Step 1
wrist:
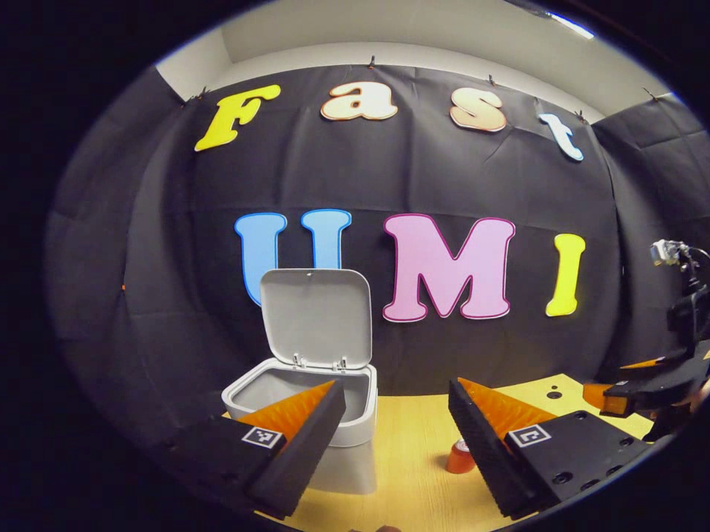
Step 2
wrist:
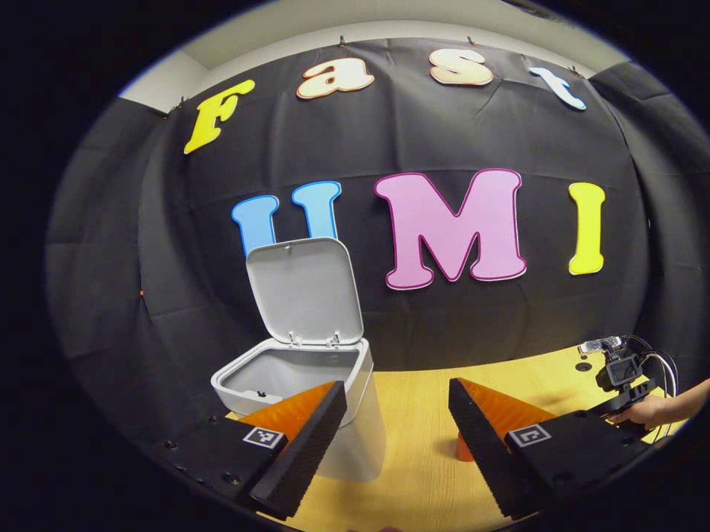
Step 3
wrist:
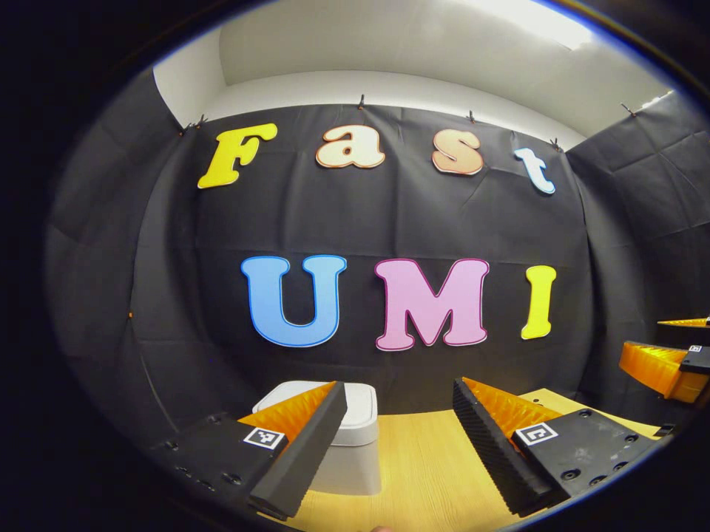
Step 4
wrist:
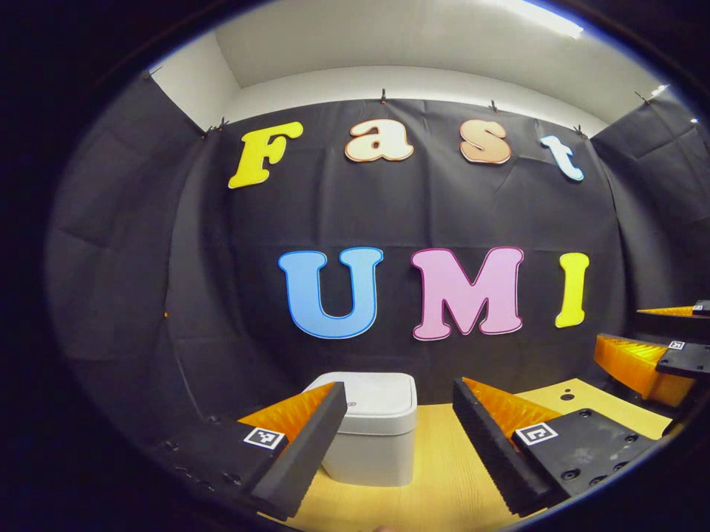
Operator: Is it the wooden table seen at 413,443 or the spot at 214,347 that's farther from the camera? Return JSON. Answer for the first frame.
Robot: {"result": "spot at 214,347"}
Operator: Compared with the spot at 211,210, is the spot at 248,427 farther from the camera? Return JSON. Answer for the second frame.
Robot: {"result": false}
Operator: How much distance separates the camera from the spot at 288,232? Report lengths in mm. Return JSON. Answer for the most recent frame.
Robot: {"result_mm": 753}
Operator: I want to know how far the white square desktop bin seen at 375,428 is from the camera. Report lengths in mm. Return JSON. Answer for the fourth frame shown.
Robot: {"result_mm": 300}
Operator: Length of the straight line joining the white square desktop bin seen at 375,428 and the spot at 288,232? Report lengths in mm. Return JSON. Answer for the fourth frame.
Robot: {"result_mm": 664}
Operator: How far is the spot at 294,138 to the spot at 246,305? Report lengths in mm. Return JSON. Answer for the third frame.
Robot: {"result_mm": 682}
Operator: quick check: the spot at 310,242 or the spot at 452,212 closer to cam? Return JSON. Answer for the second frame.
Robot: {"result": "spot at 310,242"}
